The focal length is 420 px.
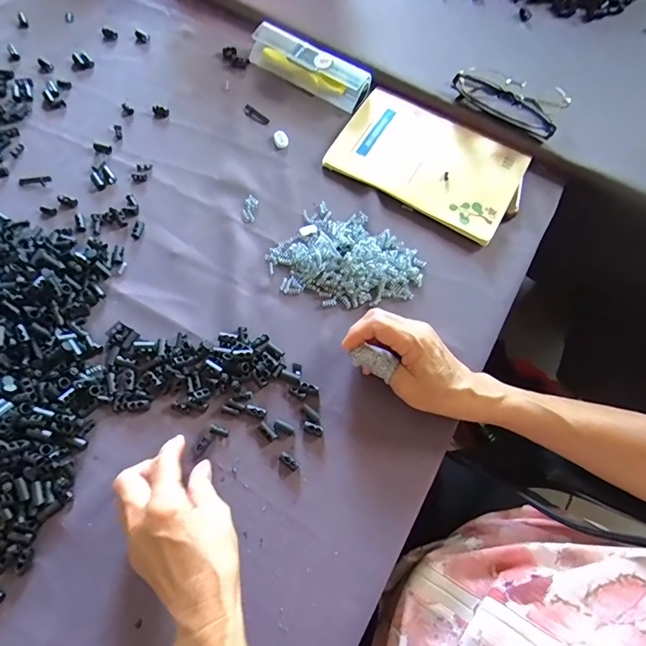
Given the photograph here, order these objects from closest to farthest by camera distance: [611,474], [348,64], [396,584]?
1. [611,474]
2. [396,584]
3. [348,64]

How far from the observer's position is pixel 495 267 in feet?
1.51

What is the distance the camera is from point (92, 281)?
0.41m

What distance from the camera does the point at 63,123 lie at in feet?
1.61

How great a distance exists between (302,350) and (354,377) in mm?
56

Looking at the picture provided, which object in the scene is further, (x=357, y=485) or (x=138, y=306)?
(x=138, y=306)

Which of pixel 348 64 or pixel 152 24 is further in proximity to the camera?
pixel 152 24

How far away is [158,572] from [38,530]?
0.13 m

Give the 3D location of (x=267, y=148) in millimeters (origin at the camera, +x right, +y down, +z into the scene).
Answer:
(-65, -206, 497)

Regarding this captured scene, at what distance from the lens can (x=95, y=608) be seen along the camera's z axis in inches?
12.56

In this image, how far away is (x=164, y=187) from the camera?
1.540 feet

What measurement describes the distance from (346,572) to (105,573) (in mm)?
189

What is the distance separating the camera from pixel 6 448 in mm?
334

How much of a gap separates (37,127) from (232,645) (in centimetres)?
55.5

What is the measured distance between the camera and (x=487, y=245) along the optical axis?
0.46 metres

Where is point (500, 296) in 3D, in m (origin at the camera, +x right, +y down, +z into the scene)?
(0.183, -0.028, 0.434)

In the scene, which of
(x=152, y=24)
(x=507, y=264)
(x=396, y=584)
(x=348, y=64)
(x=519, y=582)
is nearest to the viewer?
(x=519, y=582)

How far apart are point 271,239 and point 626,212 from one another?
41.7 centimetres

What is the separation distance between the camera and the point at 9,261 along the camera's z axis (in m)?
0.39

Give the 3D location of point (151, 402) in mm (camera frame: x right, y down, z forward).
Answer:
(-154, 71, 377)

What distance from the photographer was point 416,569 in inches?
14.17

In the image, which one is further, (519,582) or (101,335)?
(101,335)

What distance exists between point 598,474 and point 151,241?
485 millimetres
